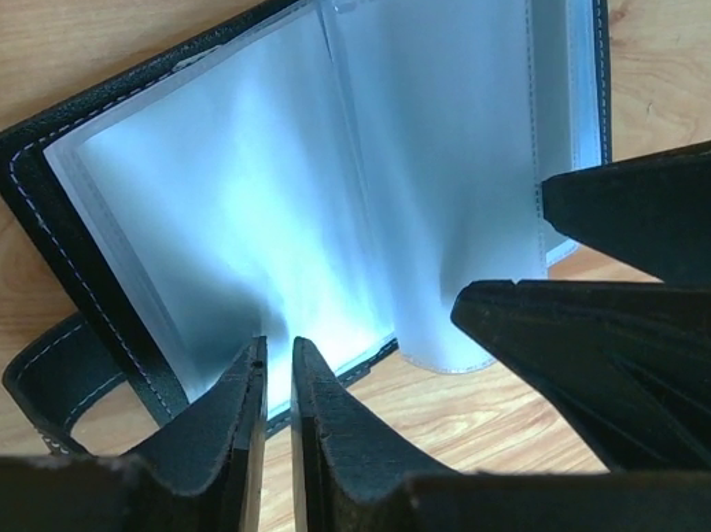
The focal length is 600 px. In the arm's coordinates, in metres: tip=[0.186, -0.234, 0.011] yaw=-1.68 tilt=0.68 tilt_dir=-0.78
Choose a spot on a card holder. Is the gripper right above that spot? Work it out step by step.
Card holder: at (277, 187)
Where the gripper would land: (264, 336)
Gap right in the picture ~ -0.002 m
Gap up in the picture ~ 0.042 m
Picture right, in the arm's axes = (cos(yaw), sin(yaw)) = (cos(-1.68), sin(-1.68)) = (-0.109, -0.994)
Picture up, in the arm's axes = (-sin(yaw), cos(yaw)) = (0.994, -0.109)
Move = gap right * picture right + gap up * picture up = -0.002 * (-0.109, -0.994) + 0.042 * (0.994, -0.109) = (0.042, -0.003) m
New position = tip + move = (0.186, -0.234) + (0.042, -0.003) = (0.228, -0.237) m
Distance to move = sqrt(0.042**2 + (-0.003)**2) = 0.042 m
Lined up (within 0.02 m)? 0.042 >= 0.02, so no
